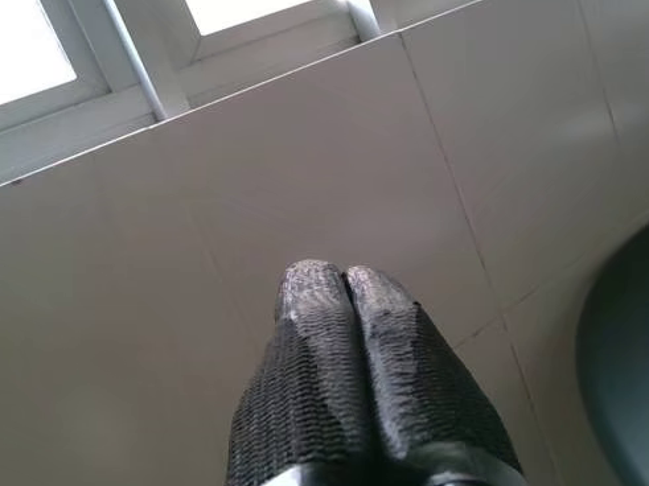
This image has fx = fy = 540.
### If I'm looking through this camera, how far away is the spot at (485, 81)?
42 centimetres

### Say the depth of the spot at (231, 332).
33 centimetres

### i need the depth for the spot at (74, 210)
29 centimetres

### Depth reading at the spot at (265, 97)?
34 centimetres

### Which is closer to where the photo was taken from, the spot at (393, 406) or the spot at (172, 222)?
The spot at (393, 406)

### Estimate how far from the lens the spot at (339, 196) is.
36 centimetres

